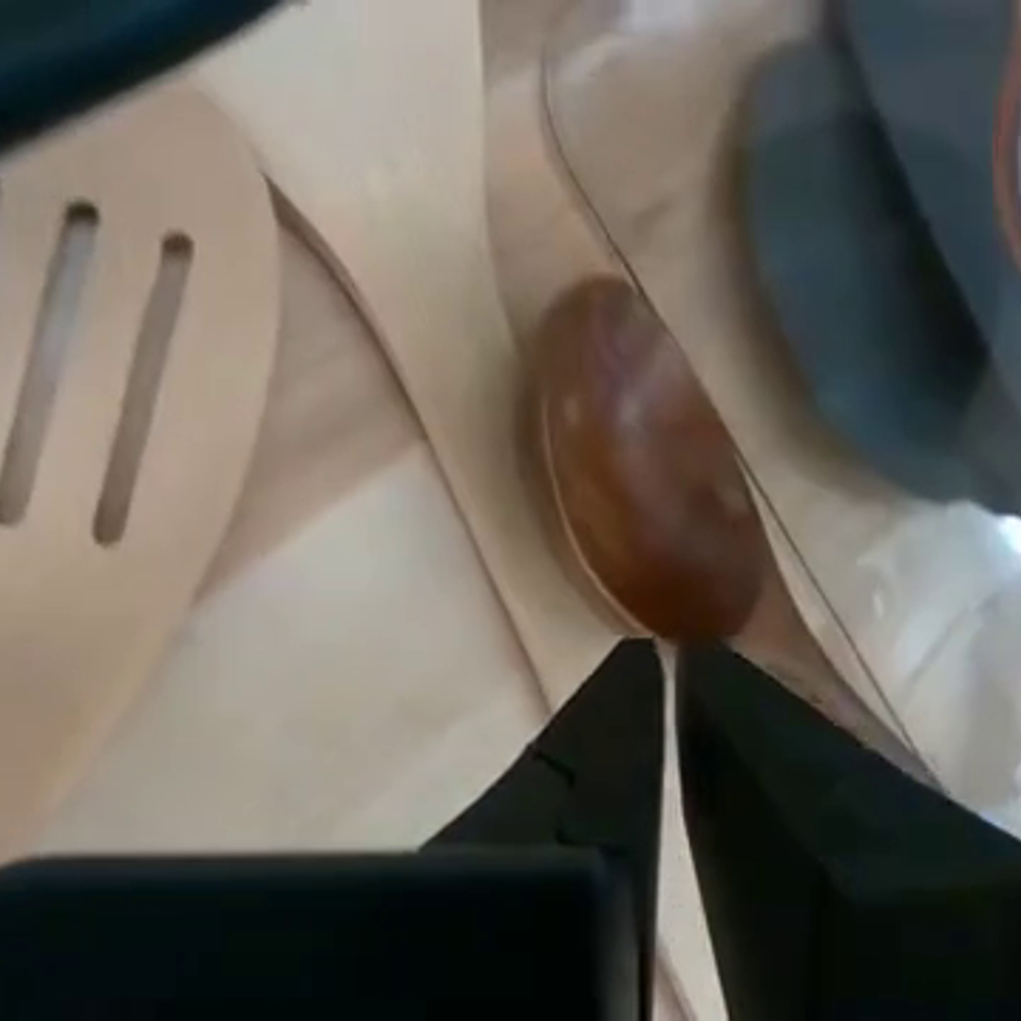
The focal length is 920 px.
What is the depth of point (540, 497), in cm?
16.5
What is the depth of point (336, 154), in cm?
14.3
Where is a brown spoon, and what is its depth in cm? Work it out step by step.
Position in the image: (636, 463)
Endpoints: (614, 617), (763, 530)
Size in the image = sqrt((763 - 614)**2 + (617 - 530)**2) = 173 px
True size ~ 3.0 cm
Distance from the camera = focal length * true size / size in the image = 920 * 3.0 / 173 = 16.0 cm
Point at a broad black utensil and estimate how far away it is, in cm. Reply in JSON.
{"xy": [928, 43], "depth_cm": 19.7}
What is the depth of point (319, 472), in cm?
14.5
